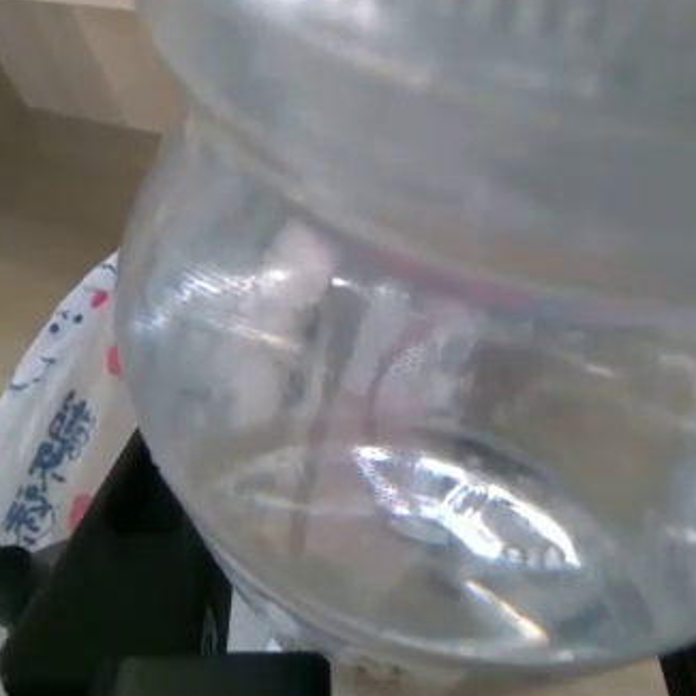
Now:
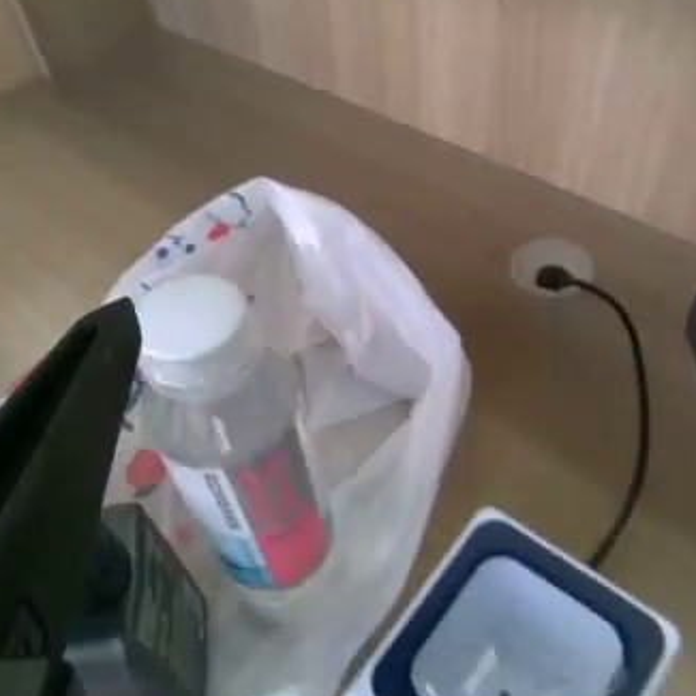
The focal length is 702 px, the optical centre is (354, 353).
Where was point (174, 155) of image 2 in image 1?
[62, 226]
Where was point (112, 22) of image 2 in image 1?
out of view
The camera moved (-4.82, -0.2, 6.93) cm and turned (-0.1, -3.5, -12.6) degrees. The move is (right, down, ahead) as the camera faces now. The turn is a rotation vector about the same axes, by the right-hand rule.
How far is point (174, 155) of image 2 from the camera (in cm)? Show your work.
In image 1: (62, 226)
Lens distortion: small
With the camera's turn undone = (62, 226) rotated by (0.1, 3.5, 12.6) degrees = (144, 173)
Shift in x = 144 − 174 = -30 px
Pixels from centre = 144 − 354 = -210 px
Depth = (focal length × move right − pixels from centre × move ahead) ÷ shift = (702 × (-4.82) − (-210) × 6.93) ÷ (-30) = (-3383.64 − (-1455.3)) ÷ (-30) = -1928.34 ÷ (-30) = 64.3 cm
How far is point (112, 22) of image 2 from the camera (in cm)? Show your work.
In image 1: out of view, so can't triangulate
Depth ≈ 72.3 cm
